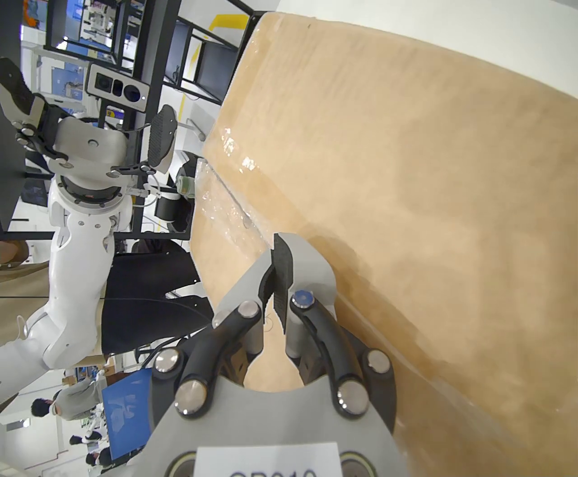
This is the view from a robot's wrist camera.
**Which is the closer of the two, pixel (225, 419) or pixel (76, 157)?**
pixel (225, 419)

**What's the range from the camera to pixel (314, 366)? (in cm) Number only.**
7.6

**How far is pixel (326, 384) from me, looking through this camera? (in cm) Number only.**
6.1

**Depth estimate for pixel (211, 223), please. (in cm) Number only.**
23.7

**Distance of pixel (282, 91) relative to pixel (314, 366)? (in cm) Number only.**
17.2

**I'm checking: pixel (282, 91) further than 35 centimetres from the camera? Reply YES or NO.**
NO

